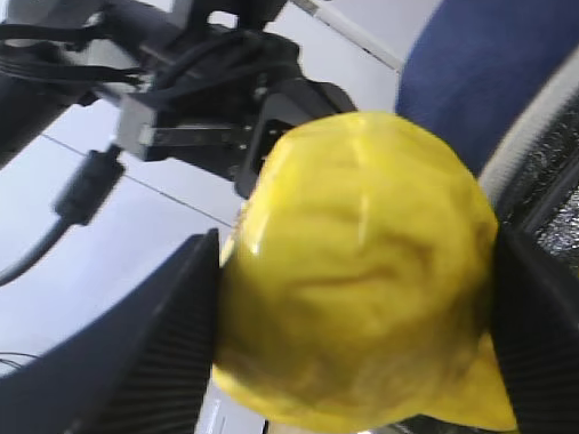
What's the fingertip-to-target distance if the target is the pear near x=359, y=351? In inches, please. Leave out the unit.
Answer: 0.9
